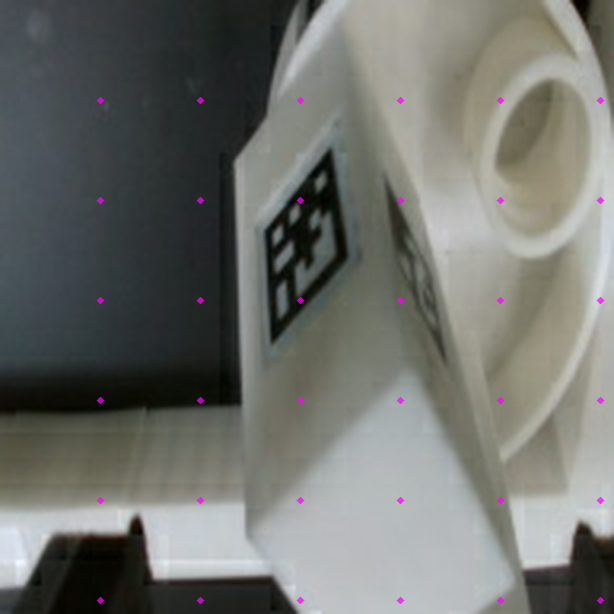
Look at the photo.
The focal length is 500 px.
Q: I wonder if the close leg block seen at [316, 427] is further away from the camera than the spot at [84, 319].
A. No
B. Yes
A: A.
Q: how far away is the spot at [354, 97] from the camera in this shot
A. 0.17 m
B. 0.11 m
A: B.
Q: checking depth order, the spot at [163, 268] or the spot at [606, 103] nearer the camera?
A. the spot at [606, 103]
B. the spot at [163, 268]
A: A.
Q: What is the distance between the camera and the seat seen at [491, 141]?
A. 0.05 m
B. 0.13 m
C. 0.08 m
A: B.
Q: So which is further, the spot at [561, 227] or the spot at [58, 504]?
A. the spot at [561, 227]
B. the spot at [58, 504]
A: B.
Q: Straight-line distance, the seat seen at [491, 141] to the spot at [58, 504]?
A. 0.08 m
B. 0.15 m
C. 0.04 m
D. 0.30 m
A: B.
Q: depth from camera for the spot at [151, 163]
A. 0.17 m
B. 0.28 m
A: A.
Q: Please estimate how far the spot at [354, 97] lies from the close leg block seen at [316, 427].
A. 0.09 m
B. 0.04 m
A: B.
